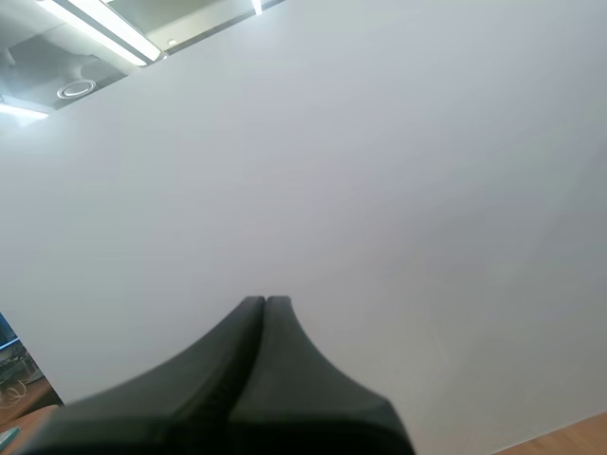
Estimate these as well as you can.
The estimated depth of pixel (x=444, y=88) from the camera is 490 millimetres.
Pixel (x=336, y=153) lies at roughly 503 millimetres from the camera.
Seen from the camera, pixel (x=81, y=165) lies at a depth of 501 millimetres.
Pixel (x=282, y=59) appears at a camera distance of 472 millimetres.
